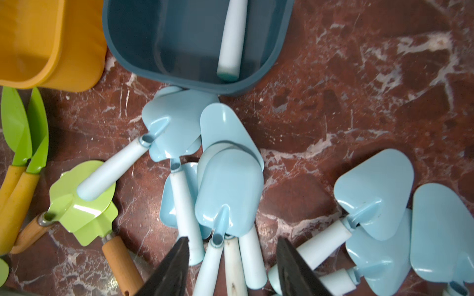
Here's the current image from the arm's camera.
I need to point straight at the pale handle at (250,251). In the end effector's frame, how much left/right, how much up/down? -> right by 0.020 m, down by 0.094 m
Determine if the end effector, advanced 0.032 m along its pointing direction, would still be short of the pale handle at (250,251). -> yes
